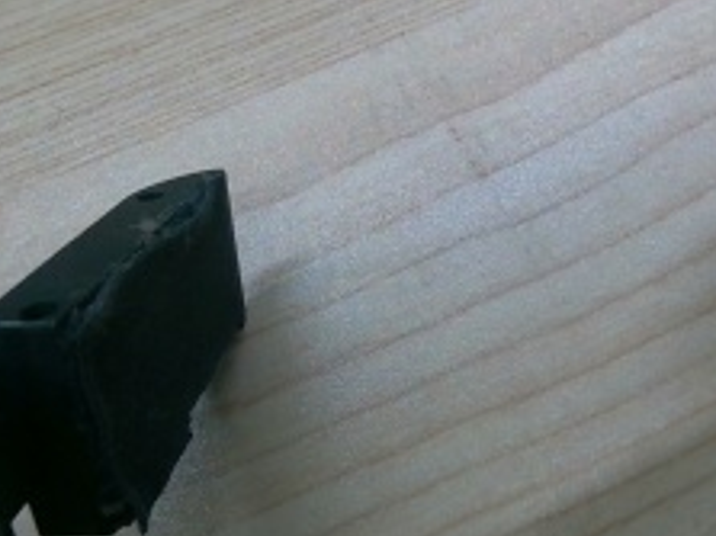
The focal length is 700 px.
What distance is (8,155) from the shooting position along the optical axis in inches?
4.74

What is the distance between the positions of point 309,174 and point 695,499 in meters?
0.07

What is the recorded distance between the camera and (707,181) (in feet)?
0.33

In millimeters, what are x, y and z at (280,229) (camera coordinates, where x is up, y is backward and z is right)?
(6, -109, -11)

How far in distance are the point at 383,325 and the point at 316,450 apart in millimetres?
19

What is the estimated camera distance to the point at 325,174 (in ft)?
0.36

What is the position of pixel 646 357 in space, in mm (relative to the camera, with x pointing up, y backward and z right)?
(-13, -94, 40)

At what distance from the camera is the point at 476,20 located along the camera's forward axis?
0.12m

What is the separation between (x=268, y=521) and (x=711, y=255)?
0.07 metres

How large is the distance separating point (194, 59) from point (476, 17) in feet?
0.16

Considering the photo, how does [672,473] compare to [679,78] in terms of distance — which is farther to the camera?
[679,78]

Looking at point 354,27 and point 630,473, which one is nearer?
point 630,473

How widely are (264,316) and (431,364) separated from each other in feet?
0.08

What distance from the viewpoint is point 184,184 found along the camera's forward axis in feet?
0.28

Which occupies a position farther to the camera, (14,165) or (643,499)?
(14,165)

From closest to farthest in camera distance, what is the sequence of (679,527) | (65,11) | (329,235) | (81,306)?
1. (81,306)
2. (679,527)
3. (329,235)
4. (65,11)

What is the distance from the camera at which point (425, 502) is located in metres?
0.09

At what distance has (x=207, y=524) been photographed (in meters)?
0.10

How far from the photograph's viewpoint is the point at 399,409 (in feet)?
0.32

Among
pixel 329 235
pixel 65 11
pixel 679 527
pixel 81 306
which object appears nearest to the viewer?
pixel 81 306

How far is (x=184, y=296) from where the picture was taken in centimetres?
7.8

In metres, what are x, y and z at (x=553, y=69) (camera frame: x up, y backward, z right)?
(0.034, -0.113, 0.033)
